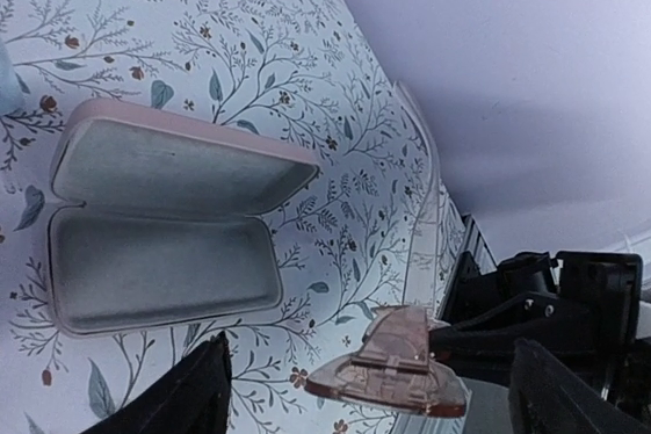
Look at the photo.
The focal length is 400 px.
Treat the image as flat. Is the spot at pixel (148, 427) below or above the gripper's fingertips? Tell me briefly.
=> In the image, the spot at pixel (148, 427) is below the gripper's fingertips.
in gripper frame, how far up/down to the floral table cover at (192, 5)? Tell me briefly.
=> The gripper should go 8.2 cm up.
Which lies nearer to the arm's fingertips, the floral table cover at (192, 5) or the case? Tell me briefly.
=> It's the case that's closer.
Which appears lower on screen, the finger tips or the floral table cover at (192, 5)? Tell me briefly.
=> The finger tips are lower in the picture.
